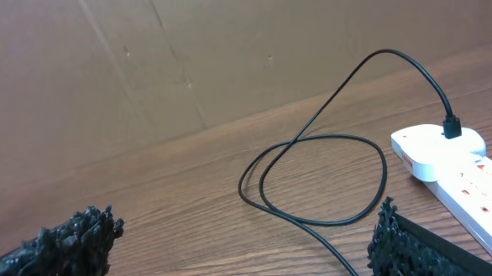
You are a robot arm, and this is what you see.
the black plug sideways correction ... 204 millimeters to the right
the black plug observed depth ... 268 millimeters
